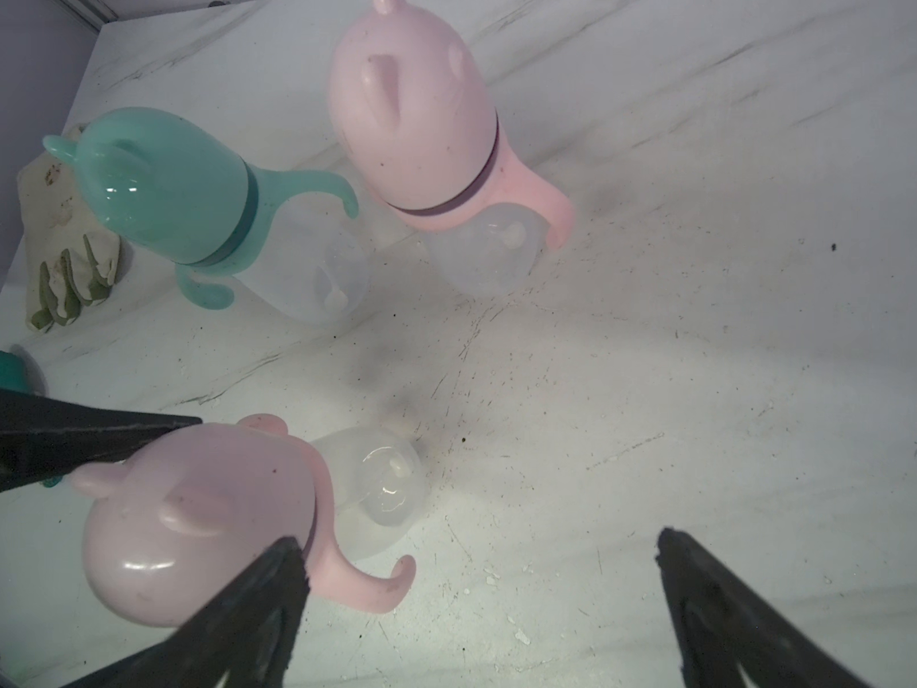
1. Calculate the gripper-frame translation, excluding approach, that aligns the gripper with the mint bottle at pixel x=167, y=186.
Left by 14.8 centimetres and up by 6.6 centimetres
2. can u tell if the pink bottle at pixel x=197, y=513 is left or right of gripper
Left
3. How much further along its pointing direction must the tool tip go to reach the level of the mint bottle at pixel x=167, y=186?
~12.9 centimetres
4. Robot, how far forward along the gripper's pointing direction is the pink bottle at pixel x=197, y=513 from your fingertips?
~2.6 centimetres
